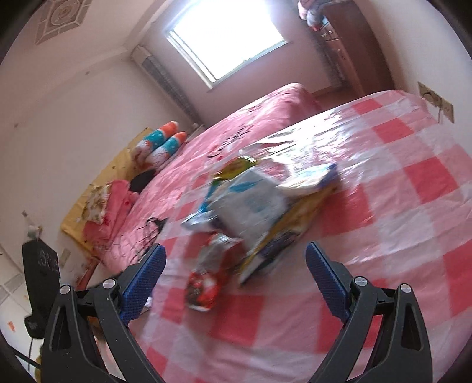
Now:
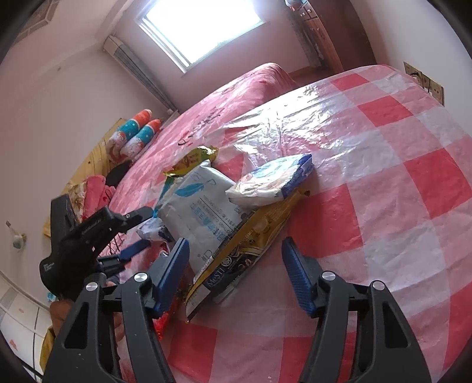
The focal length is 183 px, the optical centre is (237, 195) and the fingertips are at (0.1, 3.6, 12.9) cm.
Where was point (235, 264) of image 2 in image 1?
[283, 238]
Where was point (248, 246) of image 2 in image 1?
[292, 226]
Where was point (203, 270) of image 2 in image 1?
[257, 245]
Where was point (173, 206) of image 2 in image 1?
[227, 199]
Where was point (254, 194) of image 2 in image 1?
[298, 187]
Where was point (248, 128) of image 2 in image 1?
[283, 144]
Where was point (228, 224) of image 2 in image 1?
[277, 210]
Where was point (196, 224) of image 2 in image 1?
[249, 211]
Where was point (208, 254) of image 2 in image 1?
[260, 233]
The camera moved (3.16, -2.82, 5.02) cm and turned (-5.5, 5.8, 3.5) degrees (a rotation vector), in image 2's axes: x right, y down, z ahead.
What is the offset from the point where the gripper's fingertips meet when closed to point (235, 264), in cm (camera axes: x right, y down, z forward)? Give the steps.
In image 1: (283, 238)
Lens distortion: small
Without the rotation = (283, 238) rotated by (5.5, -5.8, -3.5) degrees = (265, 217)
Disparity in y = 217 - 264 = -47 px
Pixels from centre = 217 - 195 = 22 px
Depth = (focal length × move down - pixels from centre × move ahead) / disparity = (183 × (-2.82) - 22 × 5.02) / (-47) = (-516.06 - 110.44) / (-47) = -626.5 / (-47) = 13.3 cm
Right of the camera ≈ -0.2 cm
Down from the camera ≈ 5.3 cm
From the fingertips = (right, down, depth) - fingertips = (-0.2, 5.3, 13.3) - (0.1, 3.6, 12.9) = (-0.3, 1.7, 0.4) cm
Is that point where the fingertips would close? maybe
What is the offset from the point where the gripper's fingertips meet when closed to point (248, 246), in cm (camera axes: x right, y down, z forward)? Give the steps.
In image 1: (292, 226)
Lens distortion: small
Without the rotation = (292, 226) rotated by (5.5, -5.8, -3.5) degrees = (273, 205)
Disparity in y = 205 - 246 = -41 px
Pixels from centre = 205 - 195 = 10 px
Depth = (focal length × move down - pixels from centre × move ahead) / disparity = (183 × (-2.82) - 10 × 5.02) / (-41) = (-516.06 - 50.2) / (-41) = -566.26 / (-41) = 13.8 cm
Right of the camera ≈ 0.8 cm
Down from the camera ≈ 4.0 cm
From the fingertips = (right, down, depth) - fingertips = (0.8, 4.0, 13.8) - (0.1, 3.6, 12.9) = (0.7, 0.4, 0.9) cm
Is that point where the fingertips would close? maybe
